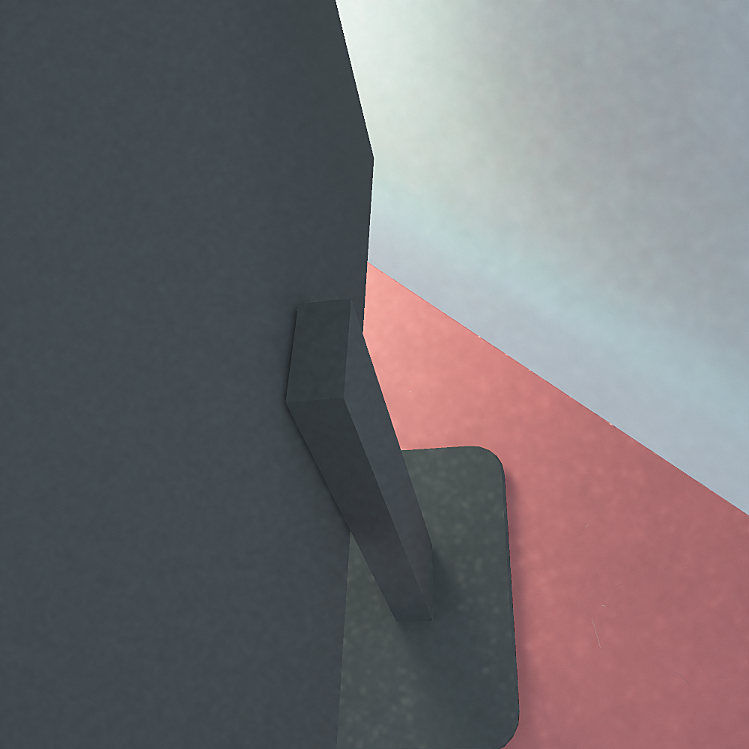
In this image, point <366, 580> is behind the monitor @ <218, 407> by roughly 305 millimetres.
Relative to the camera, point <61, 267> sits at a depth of 179 millimetres.
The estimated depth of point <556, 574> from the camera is 556 millimetres.
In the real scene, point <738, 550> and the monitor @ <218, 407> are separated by 421 millimetres, point to point.
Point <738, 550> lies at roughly 541 millimetres from the camera.
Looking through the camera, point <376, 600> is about 560 millimetres away.
